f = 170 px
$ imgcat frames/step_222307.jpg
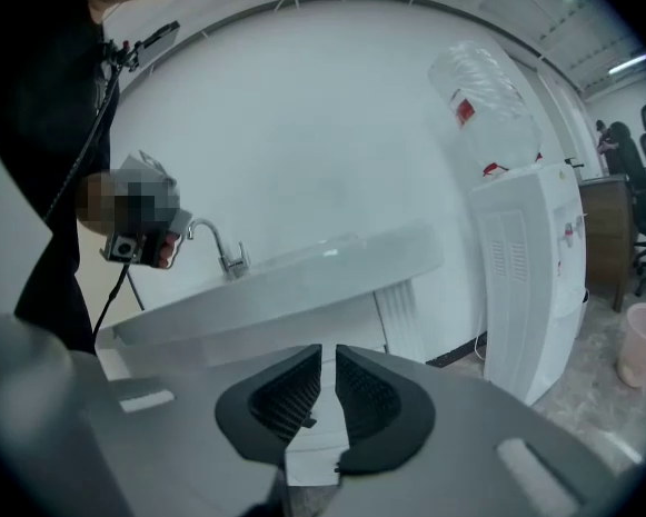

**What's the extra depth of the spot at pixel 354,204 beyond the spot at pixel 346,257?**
~19.4 inches

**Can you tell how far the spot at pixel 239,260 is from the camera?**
~25.1 inches

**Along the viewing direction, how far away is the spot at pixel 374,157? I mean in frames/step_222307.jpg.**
~24.0 inches

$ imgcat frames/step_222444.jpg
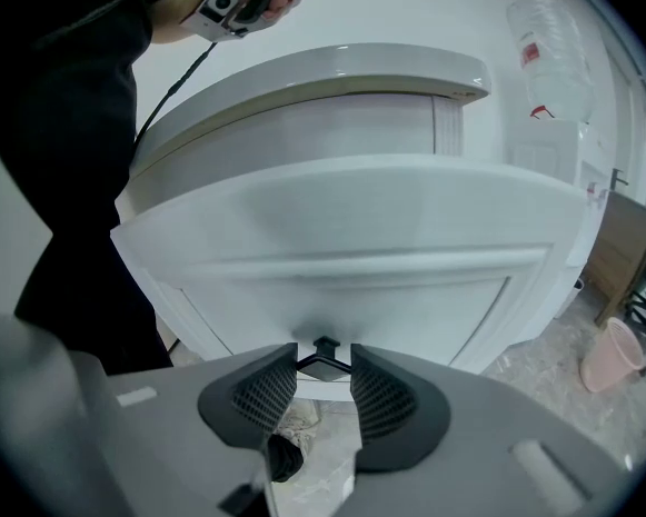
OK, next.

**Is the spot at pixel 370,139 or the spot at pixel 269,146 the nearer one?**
The spot at pixel 370,139

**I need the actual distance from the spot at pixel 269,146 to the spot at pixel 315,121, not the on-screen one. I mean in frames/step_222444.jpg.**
~2.7 inches

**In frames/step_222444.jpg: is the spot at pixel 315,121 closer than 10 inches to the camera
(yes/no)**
Yes

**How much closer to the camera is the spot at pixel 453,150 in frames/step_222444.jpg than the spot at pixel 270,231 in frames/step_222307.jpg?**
19.4 inches

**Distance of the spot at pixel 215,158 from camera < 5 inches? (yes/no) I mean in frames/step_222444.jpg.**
No

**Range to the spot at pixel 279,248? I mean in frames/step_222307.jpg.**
~26.2 inches

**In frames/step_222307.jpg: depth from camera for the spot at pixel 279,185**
~25.3 inches

